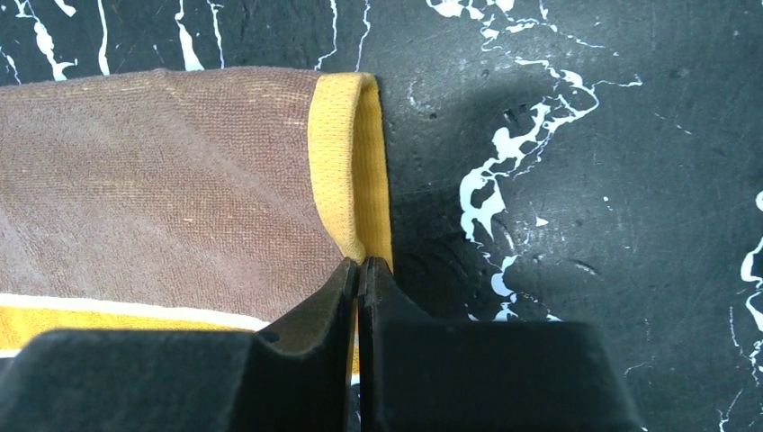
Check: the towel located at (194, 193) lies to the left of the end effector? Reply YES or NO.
YES

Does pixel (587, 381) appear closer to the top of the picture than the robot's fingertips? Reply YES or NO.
NO

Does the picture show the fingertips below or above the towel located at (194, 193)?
below

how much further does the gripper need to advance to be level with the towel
3.8 cm

